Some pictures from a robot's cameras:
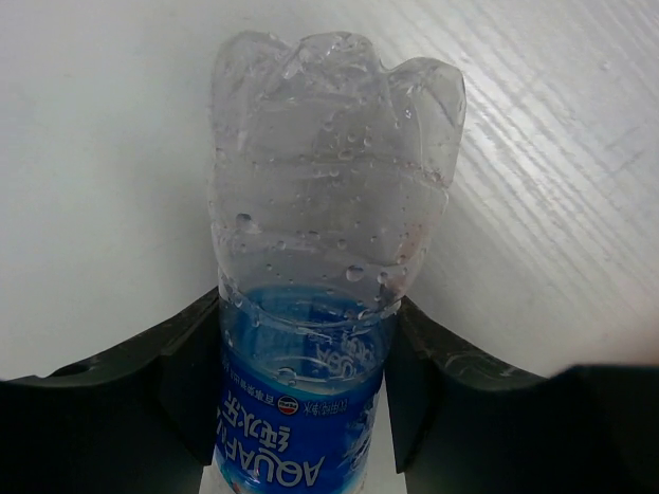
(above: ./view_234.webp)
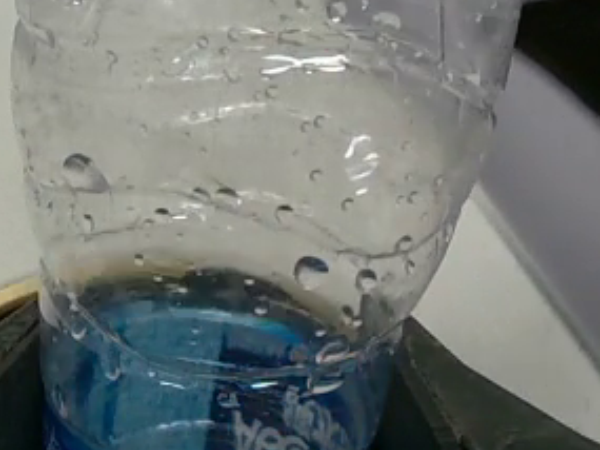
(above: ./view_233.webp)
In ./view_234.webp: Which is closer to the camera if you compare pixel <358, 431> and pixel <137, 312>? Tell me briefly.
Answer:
Between pixel <137, 312> and pixel <358, 431>, the nearer to the camera turns out to be pixel <358, 431>.
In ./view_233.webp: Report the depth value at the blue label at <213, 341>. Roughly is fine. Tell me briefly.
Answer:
Looking through the camera, the blue label at <213, 341> is about 11 centimeters away.
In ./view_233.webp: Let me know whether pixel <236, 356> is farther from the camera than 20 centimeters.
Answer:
No.
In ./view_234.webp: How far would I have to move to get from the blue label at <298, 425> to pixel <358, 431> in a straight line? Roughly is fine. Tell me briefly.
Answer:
The blue label at <298, 425> and pixel <358, 431> sit about 2 centimeters from each other.
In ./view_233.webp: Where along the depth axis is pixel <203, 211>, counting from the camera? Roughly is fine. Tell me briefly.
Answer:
Relative to the camera, pixel <203, 211> sits at a depth of 11 centimeters.
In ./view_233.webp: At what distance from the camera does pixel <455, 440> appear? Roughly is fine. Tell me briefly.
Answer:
Seen from the camera, pixel <455, 440> lies at a depth of 8 centimeters.
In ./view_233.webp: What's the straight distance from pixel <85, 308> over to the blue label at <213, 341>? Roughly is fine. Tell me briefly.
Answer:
The actual distance between pixel <85, 308> and the blue label at <213, 341> is close to 2 centimeters.
